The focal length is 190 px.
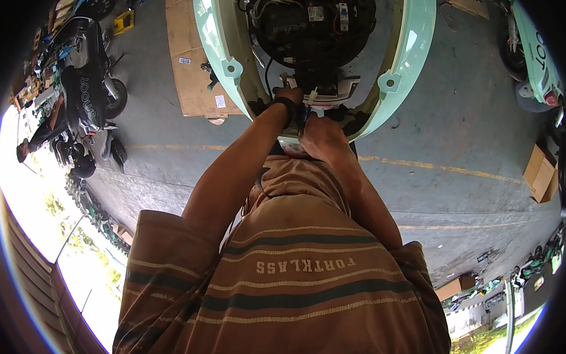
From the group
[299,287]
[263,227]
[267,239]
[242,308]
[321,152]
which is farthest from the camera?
[321,152]

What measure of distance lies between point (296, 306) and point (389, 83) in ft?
1.12

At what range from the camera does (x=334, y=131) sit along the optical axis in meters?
0.32

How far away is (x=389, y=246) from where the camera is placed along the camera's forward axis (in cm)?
27.4

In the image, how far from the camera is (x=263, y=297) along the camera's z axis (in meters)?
0.16

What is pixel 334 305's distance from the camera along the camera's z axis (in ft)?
0.48

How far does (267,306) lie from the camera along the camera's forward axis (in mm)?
149

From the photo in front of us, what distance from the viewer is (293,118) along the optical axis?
14.50 inches

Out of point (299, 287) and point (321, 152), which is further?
point (321, 152)

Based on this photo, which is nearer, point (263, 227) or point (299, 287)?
point (299, 287)

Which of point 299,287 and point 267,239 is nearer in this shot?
point 299,287

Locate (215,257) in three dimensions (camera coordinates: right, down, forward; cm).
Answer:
(-8.7, 10.3, 21.5)

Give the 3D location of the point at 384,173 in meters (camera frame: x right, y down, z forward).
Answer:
(0.837, -0.027, 1.388)

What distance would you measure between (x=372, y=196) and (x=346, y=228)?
0.08 metres

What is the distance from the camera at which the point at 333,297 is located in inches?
6.12

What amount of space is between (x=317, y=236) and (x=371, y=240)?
0.09 metres

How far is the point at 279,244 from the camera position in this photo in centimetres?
22.7

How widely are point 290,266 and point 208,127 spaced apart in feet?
5.25

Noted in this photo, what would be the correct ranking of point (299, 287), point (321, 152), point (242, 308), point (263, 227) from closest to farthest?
point (242, 308), point (299, 287), point (263, 227), point (321, 152)

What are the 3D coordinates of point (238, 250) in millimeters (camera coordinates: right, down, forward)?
(-59, 96, 228)

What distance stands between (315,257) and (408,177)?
1516 mm

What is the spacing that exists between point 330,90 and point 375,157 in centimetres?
97.5

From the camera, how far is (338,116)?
1.04 meters
